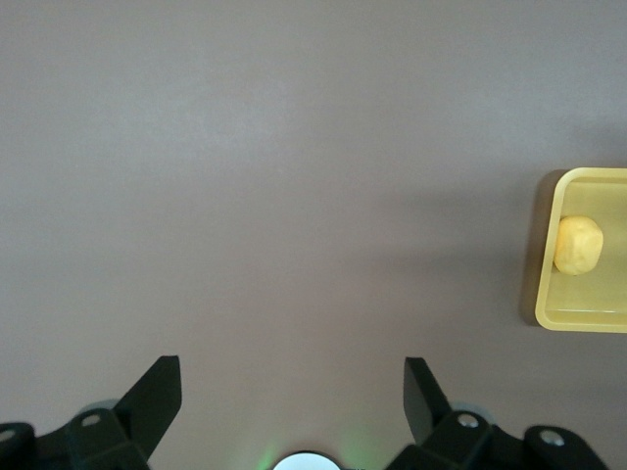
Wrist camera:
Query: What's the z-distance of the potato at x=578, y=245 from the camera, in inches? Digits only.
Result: 22
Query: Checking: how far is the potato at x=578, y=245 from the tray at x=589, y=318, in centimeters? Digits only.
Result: 14
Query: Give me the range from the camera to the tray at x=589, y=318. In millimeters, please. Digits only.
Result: 616
